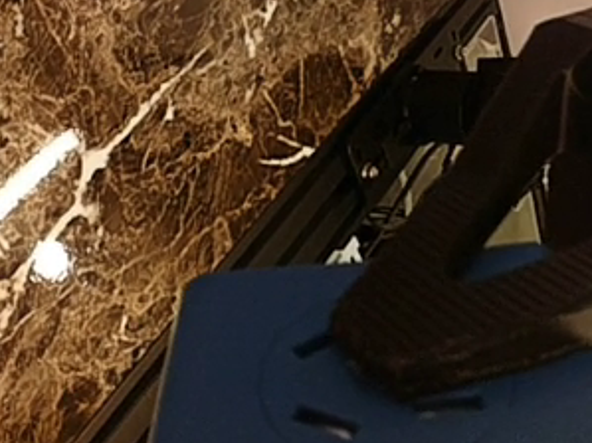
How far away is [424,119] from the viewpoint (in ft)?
1.793

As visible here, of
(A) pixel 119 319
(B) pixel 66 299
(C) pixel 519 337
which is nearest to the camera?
(C) pixel 519 337

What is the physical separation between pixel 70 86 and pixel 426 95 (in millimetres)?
308

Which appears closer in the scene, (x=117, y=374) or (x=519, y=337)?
(x=519, y=337)

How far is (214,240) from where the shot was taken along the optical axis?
428 millimetres

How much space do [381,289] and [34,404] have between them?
0.312m

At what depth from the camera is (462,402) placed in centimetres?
7.7

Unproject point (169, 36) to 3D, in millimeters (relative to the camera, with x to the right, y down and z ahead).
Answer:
(-74, -103, 373)

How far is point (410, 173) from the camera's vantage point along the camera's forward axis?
0.587 metres

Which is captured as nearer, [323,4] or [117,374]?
[117,374]

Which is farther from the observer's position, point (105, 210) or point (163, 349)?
point (163, 349)

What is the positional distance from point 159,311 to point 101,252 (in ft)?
0.190

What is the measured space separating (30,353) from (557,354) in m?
0.315

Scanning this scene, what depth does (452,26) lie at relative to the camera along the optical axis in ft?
2.014

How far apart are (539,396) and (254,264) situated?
389 millimetres

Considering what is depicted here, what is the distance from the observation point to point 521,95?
0.347 feet

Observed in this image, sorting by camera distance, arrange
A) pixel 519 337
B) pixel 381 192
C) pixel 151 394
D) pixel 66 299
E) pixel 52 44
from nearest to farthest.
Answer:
pixel 519 337
pixel 52 44
pixel 66 299
pixel 151 394
pixel 381 192

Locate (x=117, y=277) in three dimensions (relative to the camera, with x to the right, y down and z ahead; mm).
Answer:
(-100, 33, 375)

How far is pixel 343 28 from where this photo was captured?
1.627 feet

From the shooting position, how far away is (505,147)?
0.324ft

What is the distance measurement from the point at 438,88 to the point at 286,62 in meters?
0.146

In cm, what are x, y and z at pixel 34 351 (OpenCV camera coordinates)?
(-13.8, 7.0, 33.8)

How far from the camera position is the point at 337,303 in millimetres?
85
